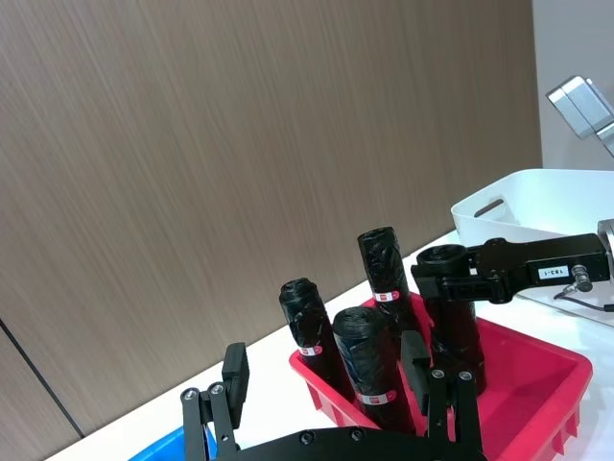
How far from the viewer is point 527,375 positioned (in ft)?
1.198

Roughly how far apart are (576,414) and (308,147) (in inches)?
17.77

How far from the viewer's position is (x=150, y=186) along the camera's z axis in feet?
1.638

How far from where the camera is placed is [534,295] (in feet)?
1.612

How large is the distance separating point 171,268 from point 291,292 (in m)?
0.223

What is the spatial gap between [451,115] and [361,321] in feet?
1.759

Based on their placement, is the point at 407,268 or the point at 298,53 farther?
the point at 407,268

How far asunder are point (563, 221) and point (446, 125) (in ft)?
0.839

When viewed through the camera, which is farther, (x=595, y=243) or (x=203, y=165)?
(x=203, y=165)

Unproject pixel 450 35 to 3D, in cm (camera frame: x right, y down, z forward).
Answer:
(25.1, -33.7, 66.4)

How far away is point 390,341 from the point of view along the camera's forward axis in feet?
1.038

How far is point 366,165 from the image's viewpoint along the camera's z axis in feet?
2.107

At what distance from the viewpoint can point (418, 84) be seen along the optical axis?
656 mm

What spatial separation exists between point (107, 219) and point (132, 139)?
0.351 feet

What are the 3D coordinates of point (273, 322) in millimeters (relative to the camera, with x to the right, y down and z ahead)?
(-57, 158, 620)

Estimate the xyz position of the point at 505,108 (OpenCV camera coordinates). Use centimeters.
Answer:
(39.5, -23.6, 75.6)

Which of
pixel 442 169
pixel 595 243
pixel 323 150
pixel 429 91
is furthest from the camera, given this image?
pixel 442 169

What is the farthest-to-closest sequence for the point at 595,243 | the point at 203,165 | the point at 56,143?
1. the point at 203,165
2. the point at 56,143
3. the point at 595,243

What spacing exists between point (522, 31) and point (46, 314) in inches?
36.80

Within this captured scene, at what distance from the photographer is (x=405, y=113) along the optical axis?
2.151 feet

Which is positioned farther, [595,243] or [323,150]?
[323,150]

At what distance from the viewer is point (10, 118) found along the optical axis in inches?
16.58

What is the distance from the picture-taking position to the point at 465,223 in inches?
21.22
